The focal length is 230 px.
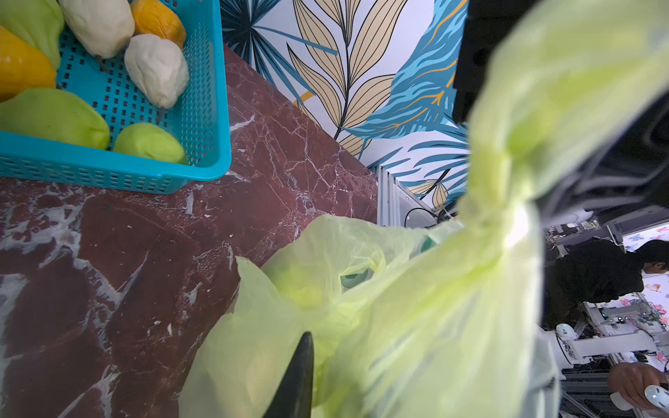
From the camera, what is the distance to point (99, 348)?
8.42 inches

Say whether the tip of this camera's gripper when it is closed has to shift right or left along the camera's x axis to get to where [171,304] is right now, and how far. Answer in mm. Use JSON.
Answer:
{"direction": "left", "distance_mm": 181}

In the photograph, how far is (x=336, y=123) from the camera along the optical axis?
655 mm

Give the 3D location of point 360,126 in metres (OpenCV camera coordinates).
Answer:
(0.073, -0.211, 0.652)

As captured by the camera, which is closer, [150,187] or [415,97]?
[150,187]

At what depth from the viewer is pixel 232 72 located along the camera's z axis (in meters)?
0.48

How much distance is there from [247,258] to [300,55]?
453mm

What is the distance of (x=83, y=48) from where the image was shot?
0.31 metres

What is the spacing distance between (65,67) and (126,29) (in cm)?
8.5

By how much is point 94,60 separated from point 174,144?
182 millimetres

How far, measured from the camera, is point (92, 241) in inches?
9.51

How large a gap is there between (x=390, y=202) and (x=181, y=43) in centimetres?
56.0

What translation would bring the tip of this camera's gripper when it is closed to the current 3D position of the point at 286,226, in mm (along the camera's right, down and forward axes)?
(-82, -21, 314)

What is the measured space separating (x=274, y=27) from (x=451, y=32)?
0.37 meters

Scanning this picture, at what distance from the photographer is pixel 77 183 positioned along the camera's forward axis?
245 mm

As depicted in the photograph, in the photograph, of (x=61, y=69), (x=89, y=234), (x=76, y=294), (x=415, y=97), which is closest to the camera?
(x=76, y=294)

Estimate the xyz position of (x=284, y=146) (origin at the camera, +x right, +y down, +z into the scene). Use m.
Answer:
(-0.104, -0.122, 0.495)

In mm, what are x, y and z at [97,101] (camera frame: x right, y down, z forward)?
(-300, -127, 297)

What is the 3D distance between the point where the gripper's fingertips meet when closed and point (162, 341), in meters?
0.25

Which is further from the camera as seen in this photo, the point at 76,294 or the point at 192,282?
the point at 192,282

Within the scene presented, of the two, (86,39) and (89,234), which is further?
(86,39)

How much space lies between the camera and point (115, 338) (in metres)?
0.22

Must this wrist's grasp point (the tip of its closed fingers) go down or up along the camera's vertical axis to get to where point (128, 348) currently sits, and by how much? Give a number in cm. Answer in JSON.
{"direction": "down", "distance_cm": 7.7}

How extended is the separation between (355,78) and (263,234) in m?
0.41

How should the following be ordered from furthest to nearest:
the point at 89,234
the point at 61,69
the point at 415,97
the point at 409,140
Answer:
1. the point at 409,140
2. the point at 415,97
3. the point at 61,69
4. the point at 89,234

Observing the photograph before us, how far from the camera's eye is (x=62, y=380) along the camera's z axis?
194 mm

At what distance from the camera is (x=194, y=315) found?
271 mm
